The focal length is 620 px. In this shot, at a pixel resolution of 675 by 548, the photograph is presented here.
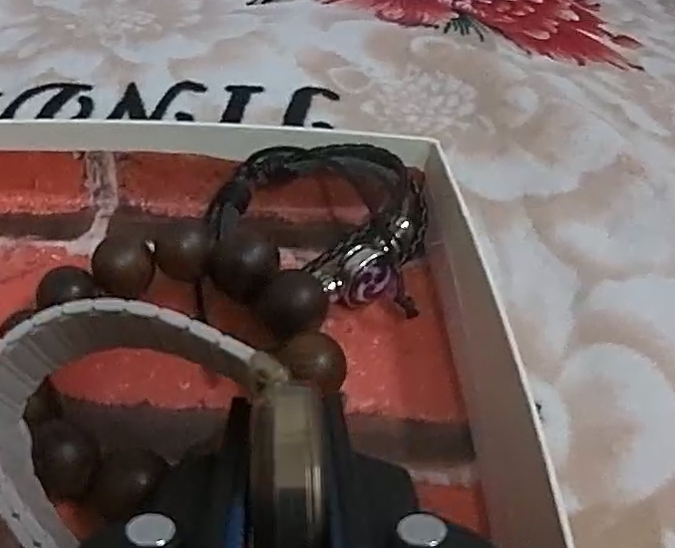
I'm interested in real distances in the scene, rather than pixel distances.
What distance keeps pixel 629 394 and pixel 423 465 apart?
0.238 feet

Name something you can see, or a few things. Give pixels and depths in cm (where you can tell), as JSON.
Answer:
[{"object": "wooden bead bracelet", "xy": [242, 256]}, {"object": "watch", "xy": [289, 496], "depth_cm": 8.8}, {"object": "purple charm", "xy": [361, 276], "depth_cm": 17.9}]

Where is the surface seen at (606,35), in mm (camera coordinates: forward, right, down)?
(414, 210, -179)

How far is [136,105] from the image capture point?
26.9 cm

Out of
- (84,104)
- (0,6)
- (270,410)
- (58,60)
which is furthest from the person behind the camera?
(0,6)

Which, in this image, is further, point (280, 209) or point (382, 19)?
point (382, 19)

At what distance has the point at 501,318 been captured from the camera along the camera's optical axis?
15.2 centimetres

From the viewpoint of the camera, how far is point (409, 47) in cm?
32.6

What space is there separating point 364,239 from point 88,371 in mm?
90

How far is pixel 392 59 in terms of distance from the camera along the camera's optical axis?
31.7 centimetres

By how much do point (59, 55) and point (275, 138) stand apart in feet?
0.578

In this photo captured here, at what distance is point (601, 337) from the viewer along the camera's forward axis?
190 mm

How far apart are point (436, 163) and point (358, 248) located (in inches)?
1.83

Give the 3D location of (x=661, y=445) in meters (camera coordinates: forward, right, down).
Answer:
(0.161, 0.098, 0.051)

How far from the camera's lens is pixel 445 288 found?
0.189 metres

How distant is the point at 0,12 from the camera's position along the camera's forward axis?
354 millimetres

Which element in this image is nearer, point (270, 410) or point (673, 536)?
point (270, 410)

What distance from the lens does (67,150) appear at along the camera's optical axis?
20.4 centimetres
